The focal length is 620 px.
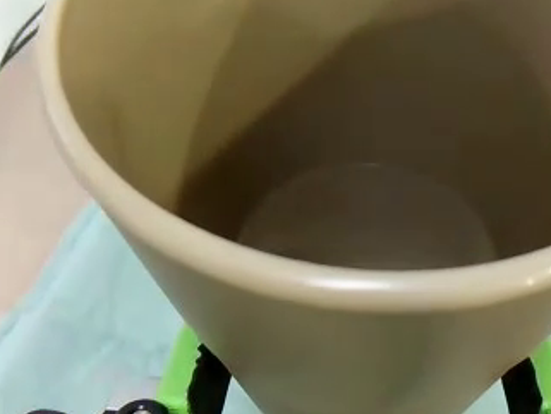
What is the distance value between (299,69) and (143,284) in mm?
169

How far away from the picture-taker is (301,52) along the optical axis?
0.427 feet

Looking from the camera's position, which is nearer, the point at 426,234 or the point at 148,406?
the point at 148,406

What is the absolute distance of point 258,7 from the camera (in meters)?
0.118

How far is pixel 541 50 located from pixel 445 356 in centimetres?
6.8

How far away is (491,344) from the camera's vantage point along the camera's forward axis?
0.066m

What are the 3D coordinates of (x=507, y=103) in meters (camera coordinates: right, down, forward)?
(0.048, -0.021, 0.121)

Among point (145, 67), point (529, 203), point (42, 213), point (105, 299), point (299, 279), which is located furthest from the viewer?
point (42, 213)

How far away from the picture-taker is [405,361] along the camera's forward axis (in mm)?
67

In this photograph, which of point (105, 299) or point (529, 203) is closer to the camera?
point (529, 203)

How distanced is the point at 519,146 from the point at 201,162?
0.067 meters

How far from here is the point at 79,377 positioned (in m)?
0.248

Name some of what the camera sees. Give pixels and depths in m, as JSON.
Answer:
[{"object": "tan-brown cup", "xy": [375, 138], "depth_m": 0.150}]

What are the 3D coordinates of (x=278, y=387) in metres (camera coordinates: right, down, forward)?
(0.000, 0.027, 0.091)

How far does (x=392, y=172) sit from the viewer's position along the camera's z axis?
0.513 ft

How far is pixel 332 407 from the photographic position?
0.303 ft

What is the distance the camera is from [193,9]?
109 millimetres
